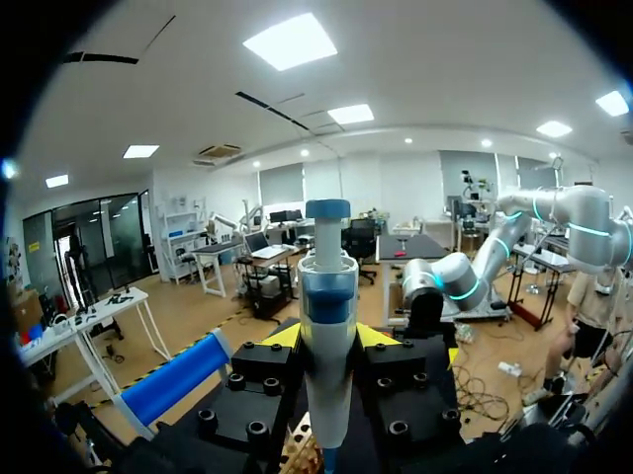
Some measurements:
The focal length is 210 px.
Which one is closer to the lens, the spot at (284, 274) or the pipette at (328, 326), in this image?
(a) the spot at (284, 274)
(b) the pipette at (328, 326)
b
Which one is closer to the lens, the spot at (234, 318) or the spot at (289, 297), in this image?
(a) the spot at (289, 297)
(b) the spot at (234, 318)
b
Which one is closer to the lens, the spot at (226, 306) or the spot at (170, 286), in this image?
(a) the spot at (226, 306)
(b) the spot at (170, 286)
a
